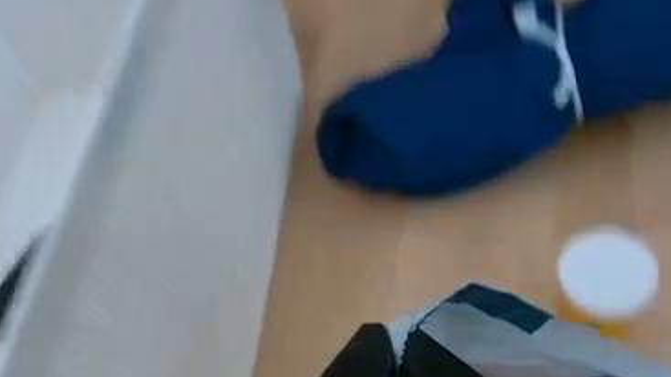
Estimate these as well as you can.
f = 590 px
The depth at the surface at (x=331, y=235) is 411 millimetres.
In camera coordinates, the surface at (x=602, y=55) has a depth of 369 millimetres.
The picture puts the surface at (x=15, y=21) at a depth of 474 millimetres.
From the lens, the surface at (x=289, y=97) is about 457 millimetres away.
